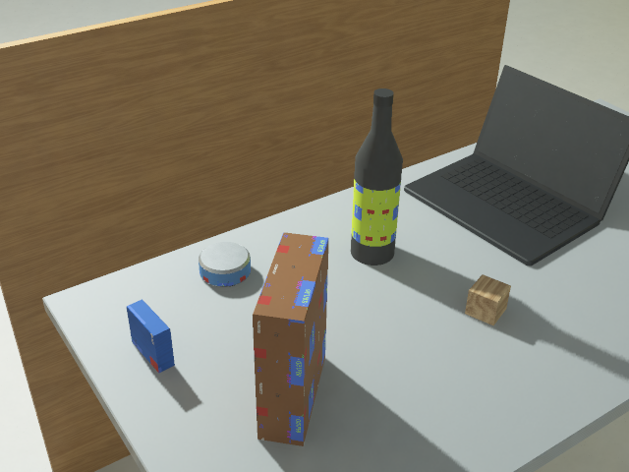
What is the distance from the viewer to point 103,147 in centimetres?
158.4

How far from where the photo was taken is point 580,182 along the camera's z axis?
1471 mm

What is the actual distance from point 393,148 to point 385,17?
27.12 inches

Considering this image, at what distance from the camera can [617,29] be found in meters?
4.534

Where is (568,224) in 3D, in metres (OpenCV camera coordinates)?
(0.456, -0.020, 1.435)

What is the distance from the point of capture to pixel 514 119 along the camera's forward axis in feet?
5.119

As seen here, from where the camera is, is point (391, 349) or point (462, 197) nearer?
point (391, 349)

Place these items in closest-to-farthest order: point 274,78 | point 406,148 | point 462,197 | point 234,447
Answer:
point 234,447 → point 462,197 → point 274,78 → point 406,148

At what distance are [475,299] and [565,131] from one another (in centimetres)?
44.6

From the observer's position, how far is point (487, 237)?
140.4 centimetres

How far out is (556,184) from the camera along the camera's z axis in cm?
150.7

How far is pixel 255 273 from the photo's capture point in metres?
1.329

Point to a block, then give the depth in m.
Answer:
(487,299), 1.213 m

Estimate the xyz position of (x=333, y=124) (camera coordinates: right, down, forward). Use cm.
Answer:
(4.6, -26.6, 190.2)

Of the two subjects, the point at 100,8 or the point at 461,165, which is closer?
the point at 461,165

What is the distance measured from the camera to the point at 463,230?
1438 mm

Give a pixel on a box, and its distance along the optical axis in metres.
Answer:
(290, 337), 0.930 metres

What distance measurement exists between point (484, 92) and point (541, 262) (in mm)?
903

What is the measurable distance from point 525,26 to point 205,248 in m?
3.726
